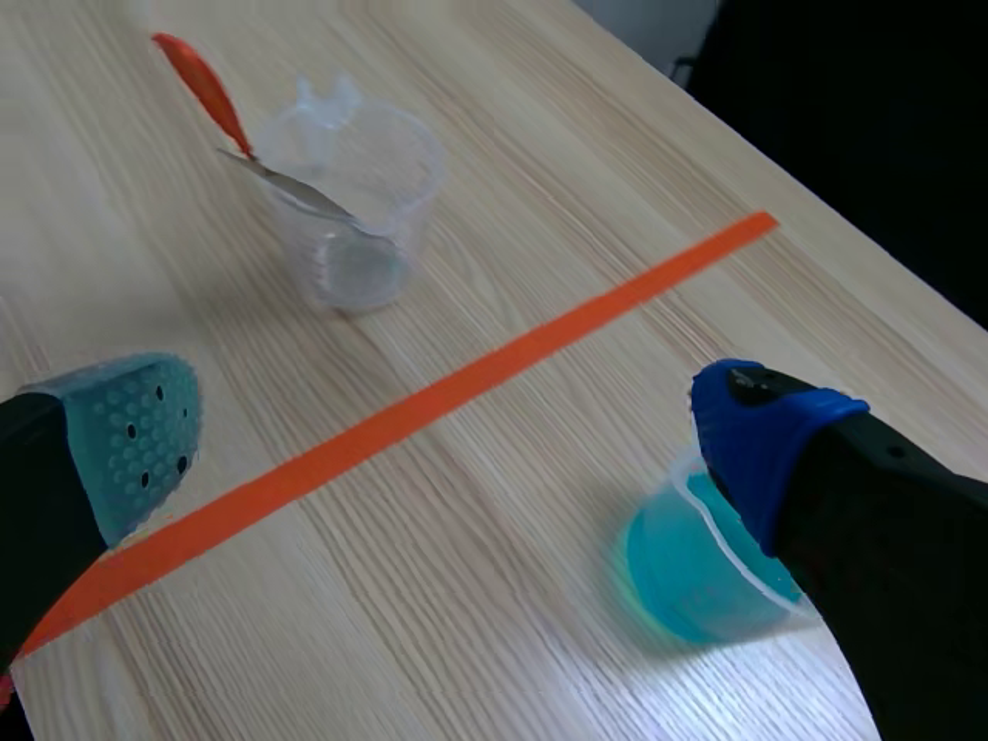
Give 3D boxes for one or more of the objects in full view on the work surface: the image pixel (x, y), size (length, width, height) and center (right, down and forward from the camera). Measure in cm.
clear plastic cup: [374, 159], [10.1, 8.8, 8.5], [-7.8, -9.0, 34.2] cm

